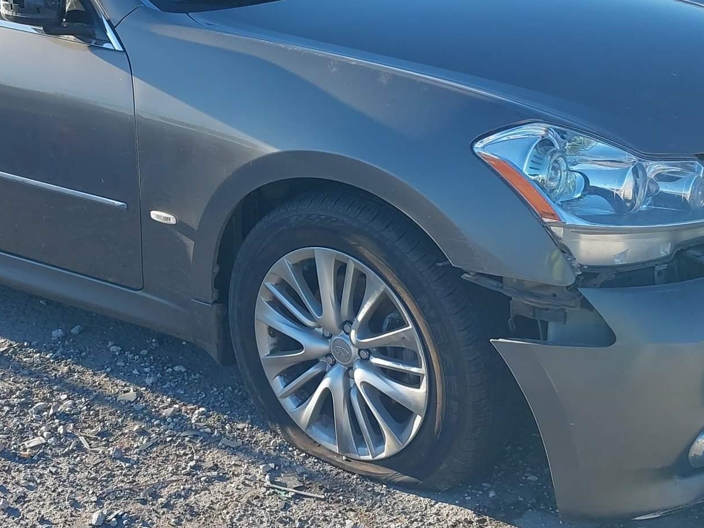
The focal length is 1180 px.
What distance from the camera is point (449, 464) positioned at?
310cm

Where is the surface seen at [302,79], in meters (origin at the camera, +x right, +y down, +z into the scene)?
(-0.13, -0.49, 3.12)

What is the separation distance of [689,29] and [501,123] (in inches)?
35.8

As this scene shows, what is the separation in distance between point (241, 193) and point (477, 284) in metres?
0.71

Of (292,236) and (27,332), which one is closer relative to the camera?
(292,236)

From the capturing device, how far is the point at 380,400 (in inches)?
126

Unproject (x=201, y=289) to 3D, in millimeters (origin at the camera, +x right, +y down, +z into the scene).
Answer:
(-442, 73, 3435)

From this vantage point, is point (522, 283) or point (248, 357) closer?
point (522, 283)

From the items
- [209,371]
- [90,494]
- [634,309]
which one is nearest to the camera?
[634,309]

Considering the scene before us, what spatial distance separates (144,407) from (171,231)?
0.64m

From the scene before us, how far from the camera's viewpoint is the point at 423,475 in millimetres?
3166

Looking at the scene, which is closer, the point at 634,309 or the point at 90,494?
the point at 634,309

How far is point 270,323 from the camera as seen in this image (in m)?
3.30

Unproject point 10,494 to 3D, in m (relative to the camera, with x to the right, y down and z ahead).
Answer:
(-0.96, 0.64, 3.27)

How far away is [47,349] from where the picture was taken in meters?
4.11

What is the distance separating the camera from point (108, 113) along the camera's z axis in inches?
135

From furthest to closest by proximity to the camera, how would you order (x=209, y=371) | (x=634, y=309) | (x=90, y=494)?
(x=209, y=371), (x=90, y=494), (x=634, y=309)

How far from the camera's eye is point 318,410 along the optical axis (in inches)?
131

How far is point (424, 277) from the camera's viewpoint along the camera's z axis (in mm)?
2935

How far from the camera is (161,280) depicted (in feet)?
11.5

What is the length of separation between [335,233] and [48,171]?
1.08 meters

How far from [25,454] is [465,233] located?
5.00 feet

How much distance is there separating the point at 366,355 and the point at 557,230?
2.17ft
